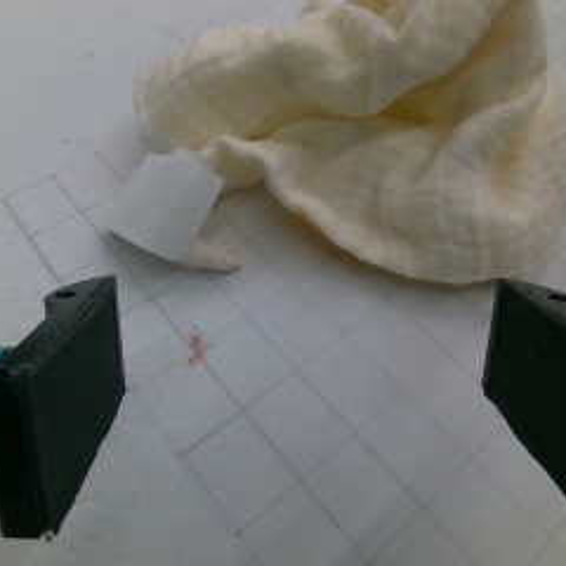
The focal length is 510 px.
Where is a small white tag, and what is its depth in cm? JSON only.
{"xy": [161, 206], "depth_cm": 17.0}
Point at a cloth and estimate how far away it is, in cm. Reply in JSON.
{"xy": [378, 107], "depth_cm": 16.3}
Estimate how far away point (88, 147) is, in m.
0.20
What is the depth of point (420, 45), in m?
0.15
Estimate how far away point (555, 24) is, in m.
0.28
